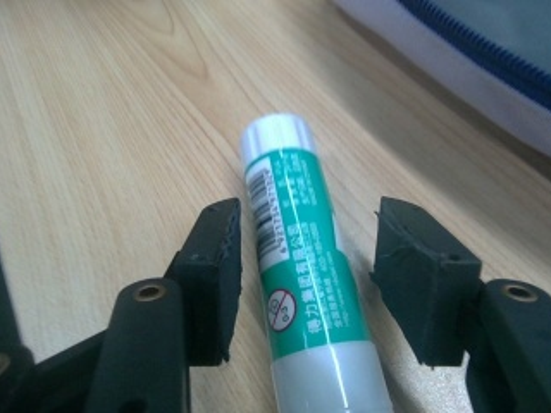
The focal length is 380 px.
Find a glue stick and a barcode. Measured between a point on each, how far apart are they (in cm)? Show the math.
Glue stick: pixel (326, 365), depth: about 7.1 cm
Barcode: pixel (272, 253), depth: about 8.6 cm
Offset in the image plane: about 2.2 cm
Depth offset = 8.6 - 7.1 = 1.5 cm
Total distance = sqrt(offset in the image plane^2 + depth offset^2) = sqrt(2.2^2 + 1.5^2) = 2.7 cm
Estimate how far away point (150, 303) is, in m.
0.064
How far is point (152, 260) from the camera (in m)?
0.122
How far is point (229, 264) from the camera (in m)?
0.078
